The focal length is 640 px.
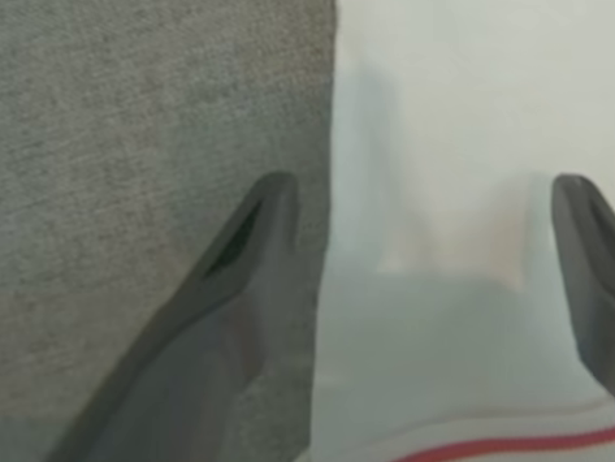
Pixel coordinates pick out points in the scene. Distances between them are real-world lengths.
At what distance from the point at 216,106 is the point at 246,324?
50mm

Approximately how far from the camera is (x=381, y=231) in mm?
110

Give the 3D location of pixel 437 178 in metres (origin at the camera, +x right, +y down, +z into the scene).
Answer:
(0.023, -0.009, 0.109)

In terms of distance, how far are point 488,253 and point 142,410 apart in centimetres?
6.4

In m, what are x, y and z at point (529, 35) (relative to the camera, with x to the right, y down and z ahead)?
(0.042, -0.037, 0.112)

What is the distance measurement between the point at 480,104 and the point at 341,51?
0.091 feet

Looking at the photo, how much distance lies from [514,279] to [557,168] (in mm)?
22

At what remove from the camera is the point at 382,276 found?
111mm

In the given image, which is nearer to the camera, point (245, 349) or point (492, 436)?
point (245, 349)

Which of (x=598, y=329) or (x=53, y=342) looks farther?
(x=53, y=342)

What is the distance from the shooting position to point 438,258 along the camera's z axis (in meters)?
0.110

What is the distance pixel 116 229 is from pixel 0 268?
2.2cm

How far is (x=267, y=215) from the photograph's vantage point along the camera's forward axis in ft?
0.314

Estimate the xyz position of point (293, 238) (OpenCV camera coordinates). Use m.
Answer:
(-0.002, 0.001, 0.101)

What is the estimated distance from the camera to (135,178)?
122 millimetres

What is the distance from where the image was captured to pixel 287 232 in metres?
0.099

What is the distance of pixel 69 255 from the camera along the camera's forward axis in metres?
0.124

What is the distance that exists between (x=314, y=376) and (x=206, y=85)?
0.056m

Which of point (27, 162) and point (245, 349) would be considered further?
point (27, 162)

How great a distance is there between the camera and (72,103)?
0.122 metres

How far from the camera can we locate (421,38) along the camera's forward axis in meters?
0.108
